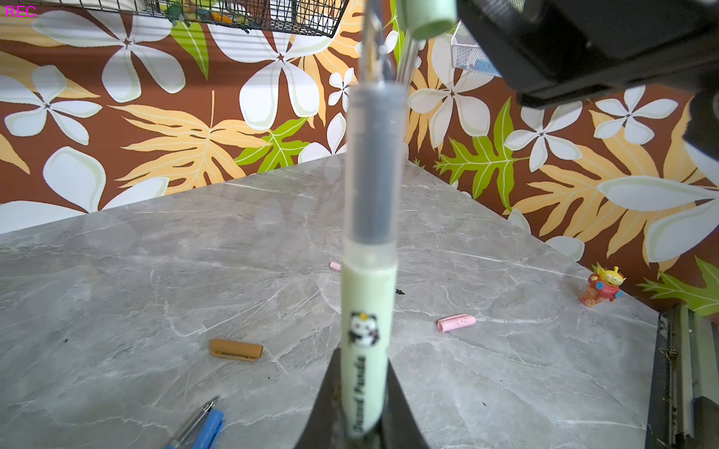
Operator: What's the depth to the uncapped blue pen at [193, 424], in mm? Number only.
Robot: 239
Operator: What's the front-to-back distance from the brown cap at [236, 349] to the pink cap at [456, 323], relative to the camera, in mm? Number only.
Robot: 69
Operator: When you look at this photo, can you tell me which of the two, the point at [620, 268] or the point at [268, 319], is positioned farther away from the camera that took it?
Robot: point at [620, 268]
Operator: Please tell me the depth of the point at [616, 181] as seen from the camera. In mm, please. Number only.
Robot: 476
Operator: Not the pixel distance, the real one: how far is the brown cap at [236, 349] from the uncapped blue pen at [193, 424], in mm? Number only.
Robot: 67
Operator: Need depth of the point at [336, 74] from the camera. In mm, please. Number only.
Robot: 592
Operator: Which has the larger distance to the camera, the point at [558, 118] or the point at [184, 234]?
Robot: point at [558, 118]
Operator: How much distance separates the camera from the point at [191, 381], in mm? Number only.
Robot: 266
